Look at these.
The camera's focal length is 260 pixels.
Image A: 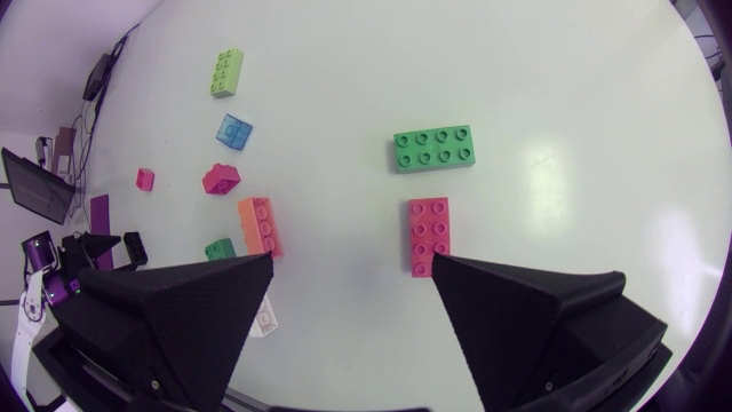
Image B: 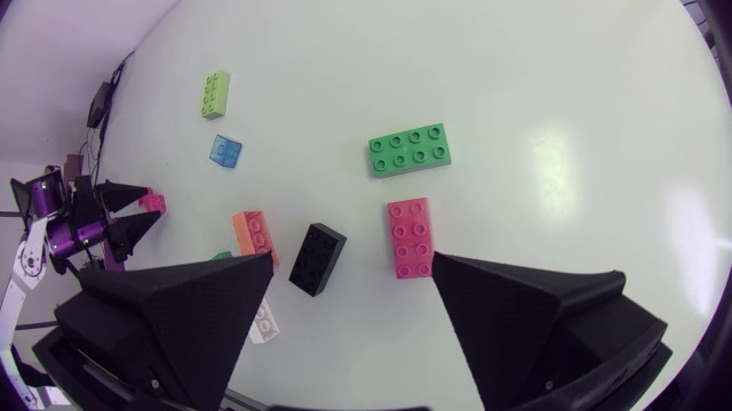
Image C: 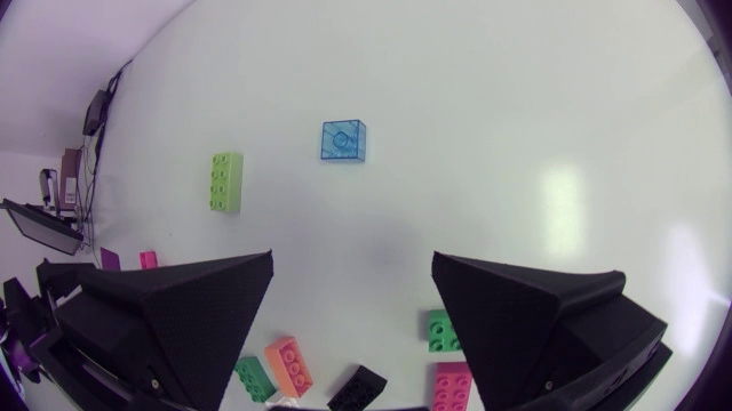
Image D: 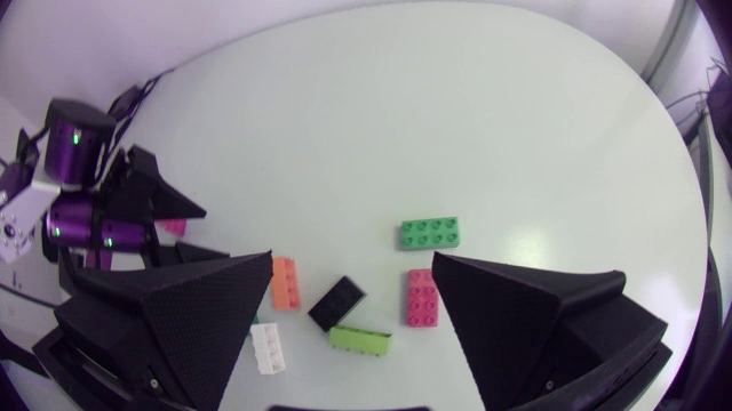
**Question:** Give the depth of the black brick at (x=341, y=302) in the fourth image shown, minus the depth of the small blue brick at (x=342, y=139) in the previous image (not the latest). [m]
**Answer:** 0.062 m

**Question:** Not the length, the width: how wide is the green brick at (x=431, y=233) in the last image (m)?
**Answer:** 0.032 m

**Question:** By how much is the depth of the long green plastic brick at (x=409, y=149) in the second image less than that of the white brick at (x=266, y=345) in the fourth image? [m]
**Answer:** 0.051 m

